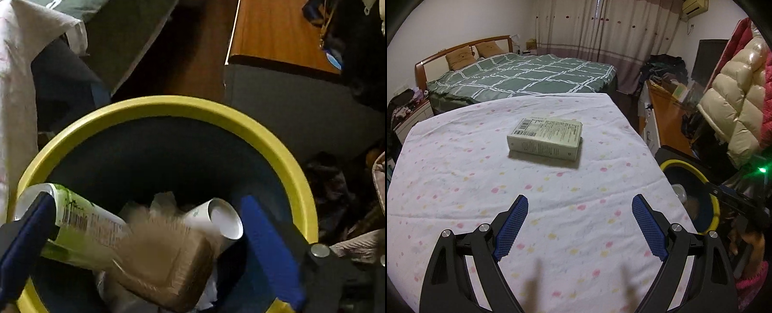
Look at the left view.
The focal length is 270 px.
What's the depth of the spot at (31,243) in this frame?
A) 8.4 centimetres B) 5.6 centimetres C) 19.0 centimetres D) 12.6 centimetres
A
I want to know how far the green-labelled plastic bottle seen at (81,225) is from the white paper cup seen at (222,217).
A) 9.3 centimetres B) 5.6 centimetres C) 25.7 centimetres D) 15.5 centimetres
D
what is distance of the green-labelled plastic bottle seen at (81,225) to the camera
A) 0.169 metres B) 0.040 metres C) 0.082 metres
A
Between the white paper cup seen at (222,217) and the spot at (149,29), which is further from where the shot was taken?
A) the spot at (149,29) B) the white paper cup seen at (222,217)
A
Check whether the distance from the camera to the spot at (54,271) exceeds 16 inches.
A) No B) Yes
A
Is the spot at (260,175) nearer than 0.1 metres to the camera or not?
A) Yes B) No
B
